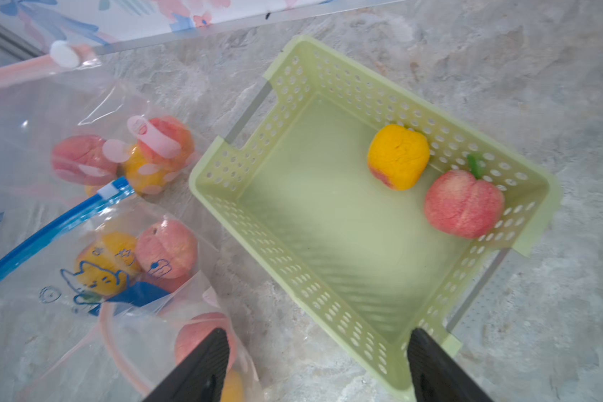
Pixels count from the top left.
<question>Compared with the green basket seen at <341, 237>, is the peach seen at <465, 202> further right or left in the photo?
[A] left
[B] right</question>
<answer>[B] right</answer>
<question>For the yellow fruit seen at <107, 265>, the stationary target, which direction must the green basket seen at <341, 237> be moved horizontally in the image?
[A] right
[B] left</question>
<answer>[B] left</answer>
